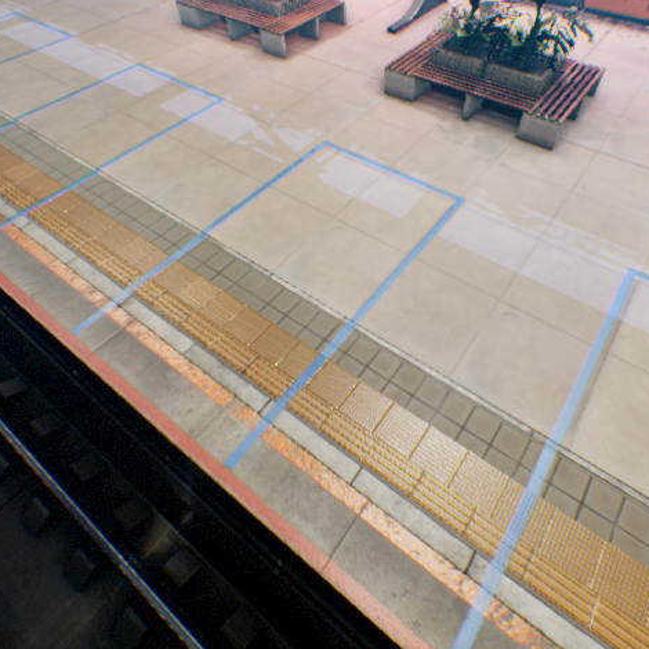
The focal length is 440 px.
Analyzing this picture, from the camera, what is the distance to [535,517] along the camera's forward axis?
15.1 feet

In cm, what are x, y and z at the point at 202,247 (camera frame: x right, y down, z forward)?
(-194, -126, 717)

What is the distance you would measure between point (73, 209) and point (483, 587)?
8236 mm

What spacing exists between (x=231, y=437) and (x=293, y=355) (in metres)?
1.24

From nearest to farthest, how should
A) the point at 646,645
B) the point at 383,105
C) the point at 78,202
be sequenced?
the point at 646,645
the point at 78,202
the point at 383,105

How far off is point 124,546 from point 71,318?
3.10 metres

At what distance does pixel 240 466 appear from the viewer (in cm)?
518

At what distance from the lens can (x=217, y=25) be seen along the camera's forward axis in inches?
484

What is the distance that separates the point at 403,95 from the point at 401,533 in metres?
8.59

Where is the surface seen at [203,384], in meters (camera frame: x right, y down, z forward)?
(-1.50, 0.73, 5.79)

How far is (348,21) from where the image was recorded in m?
12.1

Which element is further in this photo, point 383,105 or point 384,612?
point 383,105

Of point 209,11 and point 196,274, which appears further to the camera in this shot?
point 209,11

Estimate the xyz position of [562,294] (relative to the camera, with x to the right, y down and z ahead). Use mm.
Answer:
(3442, -442, 6113)

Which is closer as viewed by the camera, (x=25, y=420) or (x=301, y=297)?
(x=301, y=297)

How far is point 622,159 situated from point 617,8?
6.70 m

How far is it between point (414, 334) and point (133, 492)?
14.2 ft

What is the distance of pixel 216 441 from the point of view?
5363 mm

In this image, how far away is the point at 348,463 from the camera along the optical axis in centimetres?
508

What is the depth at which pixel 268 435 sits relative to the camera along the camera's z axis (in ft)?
17.5

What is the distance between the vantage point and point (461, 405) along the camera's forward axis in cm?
535

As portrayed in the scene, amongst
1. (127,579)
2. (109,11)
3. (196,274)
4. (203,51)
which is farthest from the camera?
(109,11)

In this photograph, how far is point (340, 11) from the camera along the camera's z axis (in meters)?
11.5
